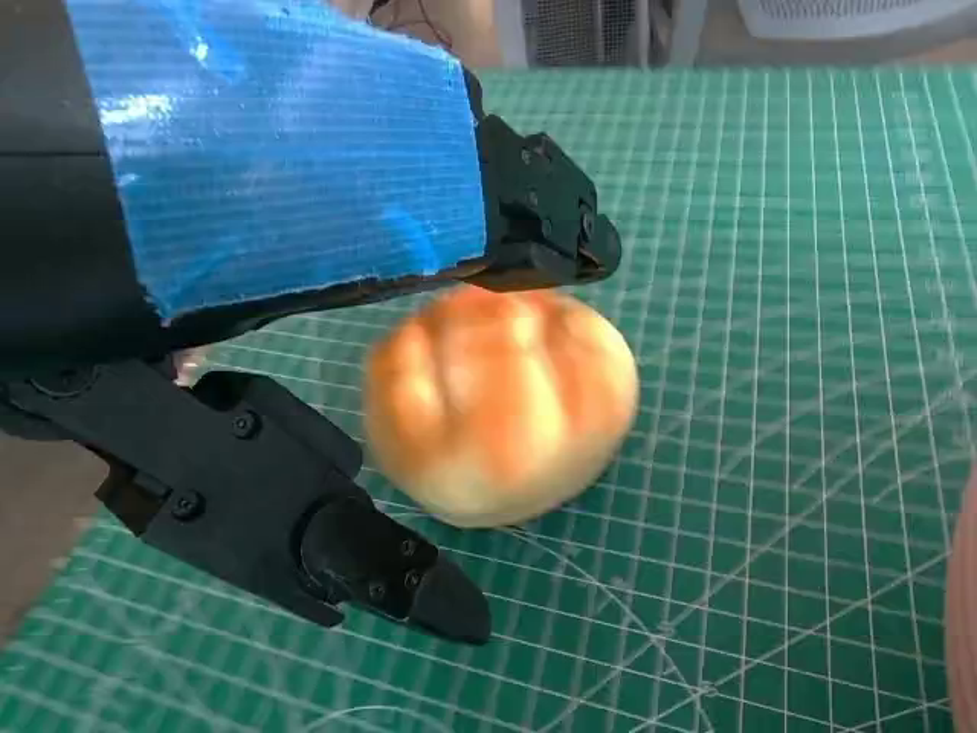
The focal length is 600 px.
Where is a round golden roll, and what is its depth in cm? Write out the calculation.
Pixel: (498, 402)
Edges: (362, 406), (637, 406)
Span in pixels = 637 - 362 = 275 px
Actual span ≈ 7.3 cm
Depth = focal length × actual span / span in pixels = 600 × 7.3 / 275 = 15.9 cm
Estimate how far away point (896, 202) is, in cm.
23.6
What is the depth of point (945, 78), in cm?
27.9
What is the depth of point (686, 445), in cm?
18.5
